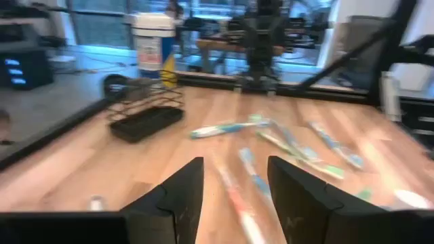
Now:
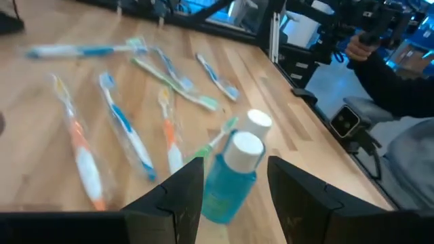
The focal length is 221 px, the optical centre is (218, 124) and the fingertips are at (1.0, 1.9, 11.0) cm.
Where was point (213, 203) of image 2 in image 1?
out of view
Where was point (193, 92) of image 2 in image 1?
[318, 161]
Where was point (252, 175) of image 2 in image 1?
out of view
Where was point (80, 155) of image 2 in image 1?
[244, 216]
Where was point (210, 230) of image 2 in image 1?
out of view
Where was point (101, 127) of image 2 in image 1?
[250, 193]
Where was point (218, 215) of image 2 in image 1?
out of view
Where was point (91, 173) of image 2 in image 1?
[255, 232]
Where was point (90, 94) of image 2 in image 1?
[236, 166]
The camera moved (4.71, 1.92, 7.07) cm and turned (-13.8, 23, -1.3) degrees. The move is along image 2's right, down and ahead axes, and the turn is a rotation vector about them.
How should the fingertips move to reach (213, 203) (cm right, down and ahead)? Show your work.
Match in image 1: out of view, so can't triangulate
Depth ≈ 18.1 cm
Right of the camera = (x − centre x) × depth / focal length = (213 − 218) × 18.1 / 221 = -0.4 cm
Down from the camera = (y − centre y) × depth / focal length = (203 − 124) × 18.1 / 221 = 6.5 cm
Offset = (right, down, depth) − fingertips = (-0.4, 6.5, 18.1) − (1.0, 1.9, 11.0) = (-1.4, 4.6, 7.1) cm
Would closing now pinch that exact spot? no
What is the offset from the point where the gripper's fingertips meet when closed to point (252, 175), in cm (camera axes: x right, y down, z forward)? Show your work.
Match in image 1: out of view, so can't triangulate
Depth ≈ 16.2 cm
Right of the camera = (x − centre x) × depth / focal length = (252 − 218) × 16.2 / 221 = 2.5 cm
Down from the camera = (y − centre y) × depth / focal length = (175 − 124) × 16.2 / 221 = 3.7 cm
Offset = (right, down, depth) − fingertips = (2.5, 3.7, 16.2) − (1.0, 1.9, 11.0) = (1.5, 1.8, 5.2) cm
Would closing now pinch that exact spot? no
